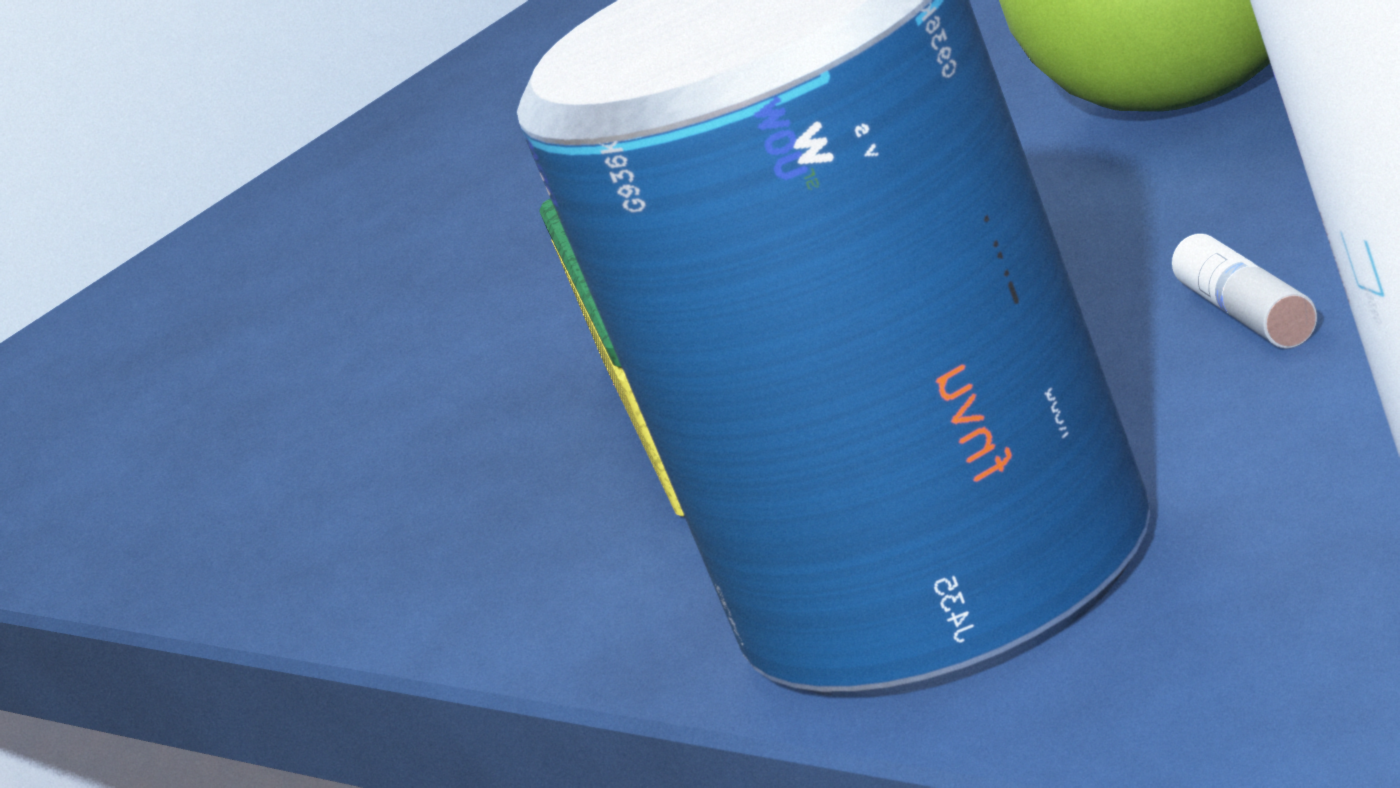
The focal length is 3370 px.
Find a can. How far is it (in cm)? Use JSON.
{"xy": [842, 328], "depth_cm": 51.9}
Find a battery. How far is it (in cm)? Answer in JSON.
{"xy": [1245, 291], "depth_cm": 61.8}
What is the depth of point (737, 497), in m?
0.539
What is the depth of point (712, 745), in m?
0.562
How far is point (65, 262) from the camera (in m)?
0.926
